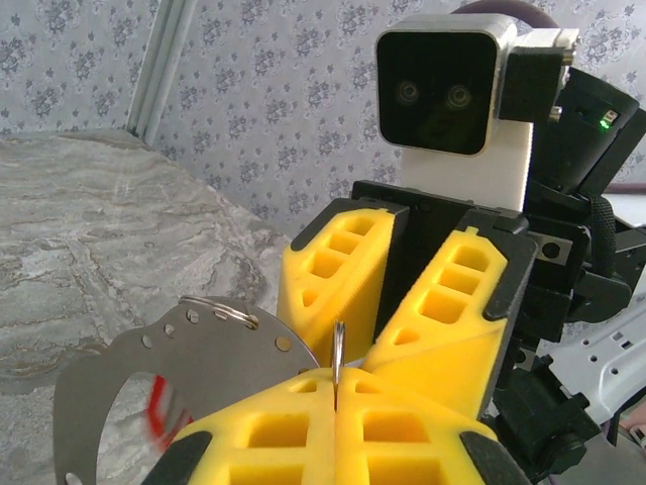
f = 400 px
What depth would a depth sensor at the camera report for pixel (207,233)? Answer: 583 millimetres
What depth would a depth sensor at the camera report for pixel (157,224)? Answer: 543 millimetres
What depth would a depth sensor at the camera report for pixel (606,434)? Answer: 638 millimetres
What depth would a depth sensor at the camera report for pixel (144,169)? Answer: 653 millimetres
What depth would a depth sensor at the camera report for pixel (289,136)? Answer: 738 millimetres
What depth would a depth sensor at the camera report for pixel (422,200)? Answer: 154 millimetres
